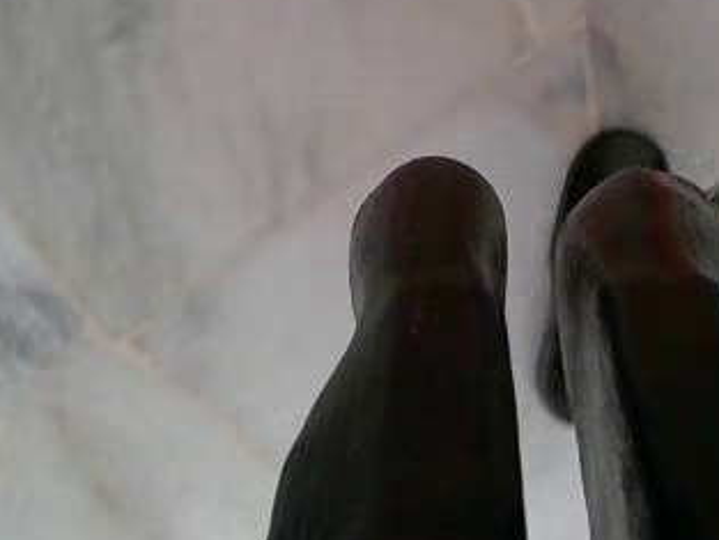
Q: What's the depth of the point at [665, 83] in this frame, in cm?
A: I'd estimate 59.8 centimetres.
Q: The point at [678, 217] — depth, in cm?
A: 8.4 centimetres or so.
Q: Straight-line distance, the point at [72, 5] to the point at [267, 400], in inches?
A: I get 11.9 inches.
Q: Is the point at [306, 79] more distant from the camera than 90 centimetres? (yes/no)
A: no
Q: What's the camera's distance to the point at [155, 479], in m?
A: About 0.690 metres from the camera.
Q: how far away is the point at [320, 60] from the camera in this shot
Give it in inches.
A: It's about 24.8 inches away.
